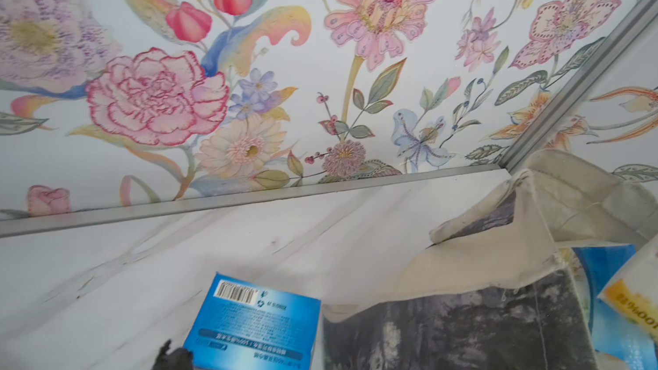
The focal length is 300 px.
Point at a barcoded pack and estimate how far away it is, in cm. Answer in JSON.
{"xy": [251, 337], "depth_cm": 31.7}
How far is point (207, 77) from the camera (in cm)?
37.1
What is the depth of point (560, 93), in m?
0.637
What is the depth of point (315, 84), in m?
0.434
